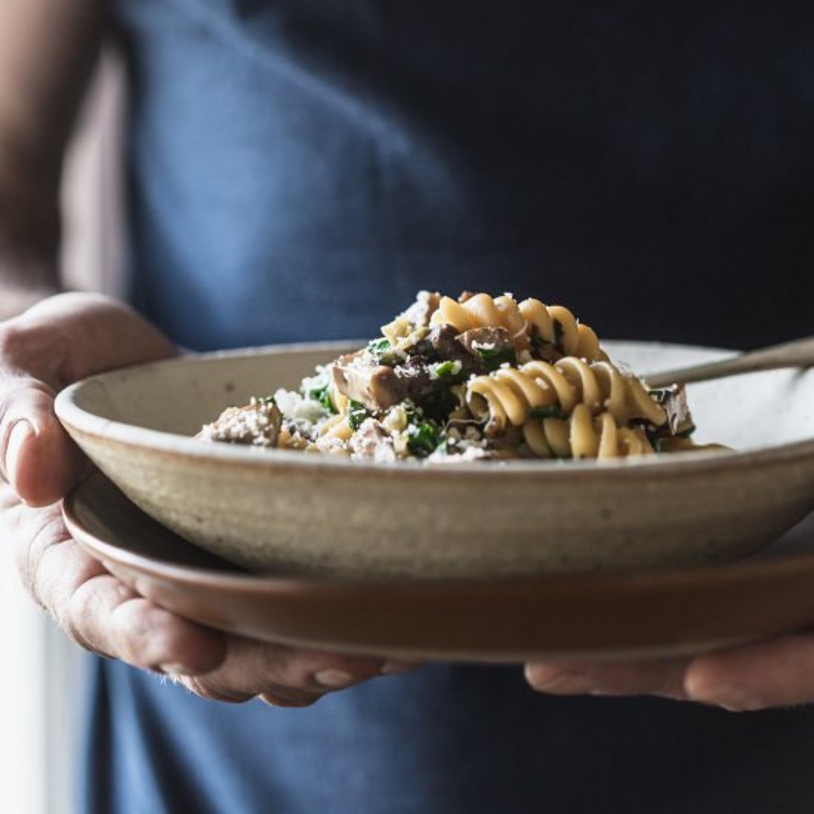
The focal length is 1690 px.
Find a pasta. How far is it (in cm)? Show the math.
Position in the image: (471, 394)
Opposite edges: (200, 434), (680, 389)
Size in the image = √((680 − 200)² + (434 − 389)²) = 482 px
True size ≈ 13.0 cm
Distance = focal length × true size ÷ size in the image = 1690 × 13.0 ÷ 482 = 45.6 cm
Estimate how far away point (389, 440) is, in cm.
43.3
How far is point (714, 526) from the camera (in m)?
0.378
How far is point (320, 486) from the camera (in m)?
0.367
